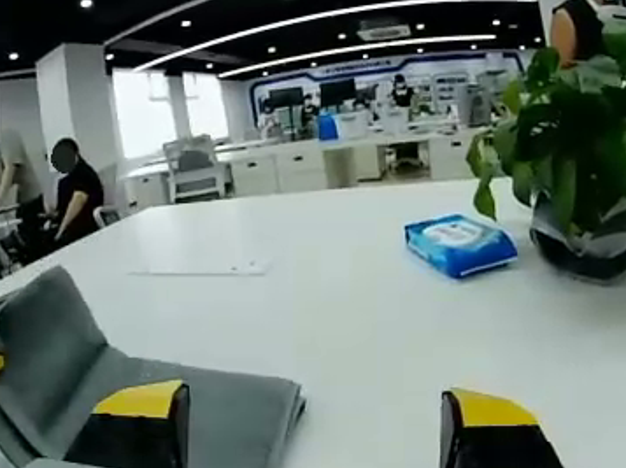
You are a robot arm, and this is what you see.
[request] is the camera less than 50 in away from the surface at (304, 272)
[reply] Yes
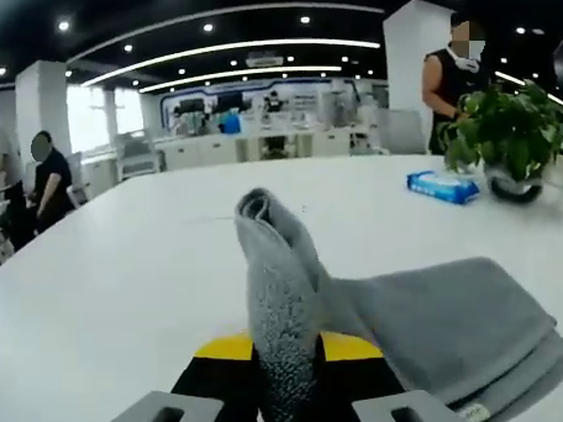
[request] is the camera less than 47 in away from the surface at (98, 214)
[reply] Yes
